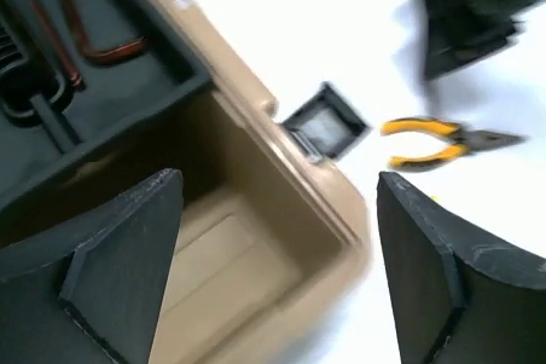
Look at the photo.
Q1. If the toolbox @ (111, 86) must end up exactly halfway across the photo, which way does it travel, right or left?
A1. right

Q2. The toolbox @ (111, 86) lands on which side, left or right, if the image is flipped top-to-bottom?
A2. left

